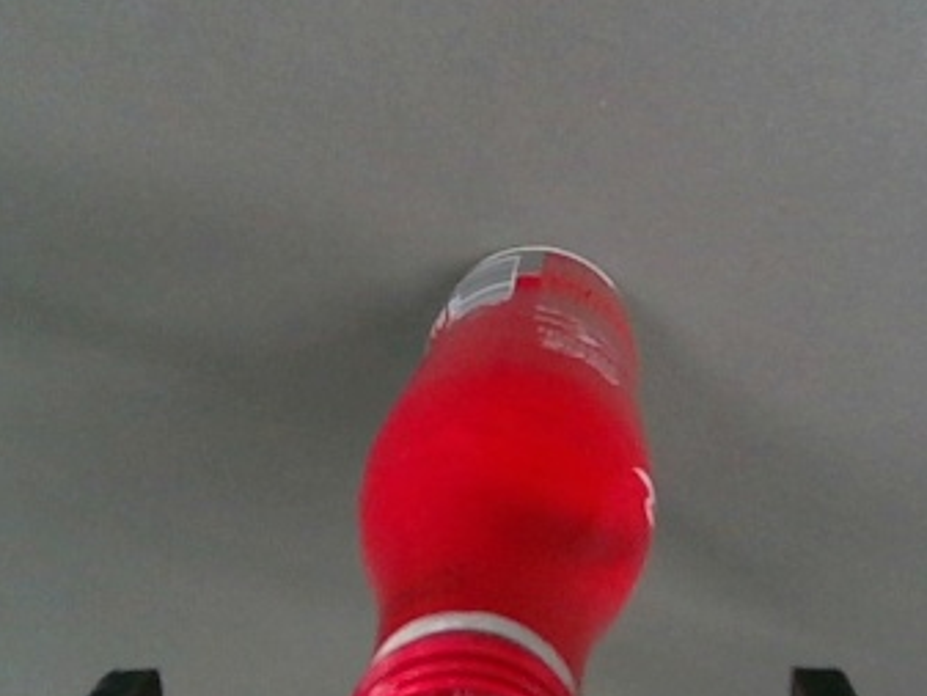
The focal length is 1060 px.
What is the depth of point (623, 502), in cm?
17.6
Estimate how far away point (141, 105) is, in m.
0.281
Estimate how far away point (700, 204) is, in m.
0.284
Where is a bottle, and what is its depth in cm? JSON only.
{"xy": [504, 491], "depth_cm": 16.5}
